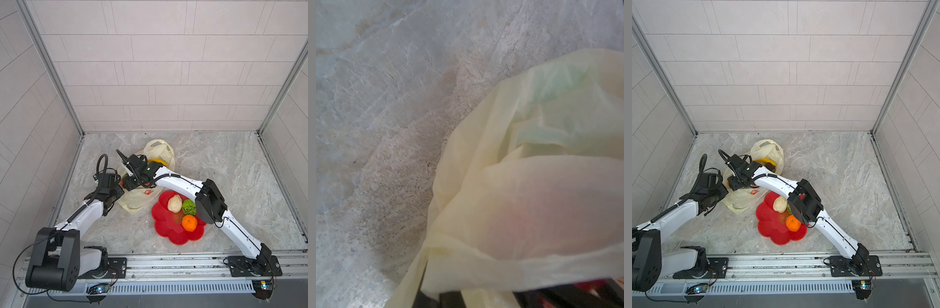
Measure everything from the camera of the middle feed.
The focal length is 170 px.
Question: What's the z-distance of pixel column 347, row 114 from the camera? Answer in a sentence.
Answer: In camera coordinates, pixel column 347, row 114 has a depth of 10.8 centimeters.

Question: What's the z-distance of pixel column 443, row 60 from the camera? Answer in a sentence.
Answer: In camera coordinates, pixel column 443, row 60 has a depth of 15.2 centimeters.

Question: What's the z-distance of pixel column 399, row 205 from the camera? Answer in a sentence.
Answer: In camera coordinates, pixel column 399, row 205 has a depth of 12.1 centimeters.

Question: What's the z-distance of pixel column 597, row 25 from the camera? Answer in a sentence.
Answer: In camera coordinates, pixel column 597, row 25 has a depth of 28.2 centimeters.

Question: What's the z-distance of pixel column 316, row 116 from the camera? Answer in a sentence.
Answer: In camera coordinates, pixel column 316, row 116 has a depth of 9.8 centimeters.

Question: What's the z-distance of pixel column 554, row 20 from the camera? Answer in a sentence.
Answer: In camera coordinates, pixel column 554, row 20 has a depth of 23.6 centimeters.

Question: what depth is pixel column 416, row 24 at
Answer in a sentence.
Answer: From the look of it, pixel column 416, row 24 is 14.2 centimeters from the camera.

